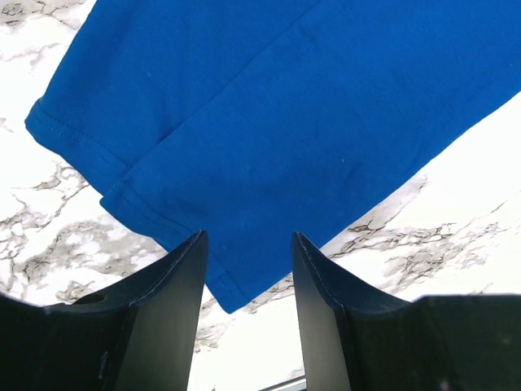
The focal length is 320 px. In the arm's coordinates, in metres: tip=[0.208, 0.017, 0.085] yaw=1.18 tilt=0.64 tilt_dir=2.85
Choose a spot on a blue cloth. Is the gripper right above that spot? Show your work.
Blue cloth: at (247, 121)
Going straight down, the gripper lands at: (260, 202)
Offset right in the picture ≈ -0.008 m
Offset up in the picture ≈ 0.054 m
Picture right, in the arm's axes = (cos(yaw), sin(yaw)) = (cos(1.18), sin(1.18)) = (0.381, 0.925)
Picture up, in the arm's axes = (-sin(yaw), cos(yaw)) = (-0.925, 0.381)
Move = offset right · picture right + offset up · picture up = -0.008 · (0.381, 0.925) + 0.054 · (-0.925, 0.381) = (-0.053, 0.013) m
Goal = tip + move = (0.208, 0.017) + (-0.053, 0.013) = (0.155, 0.030) m
Length of the move = √((-0.053)² + 0.013²) = 0.055 m
Lined up (within 0.02 m)? 0.055 ≥ 0.02, so no
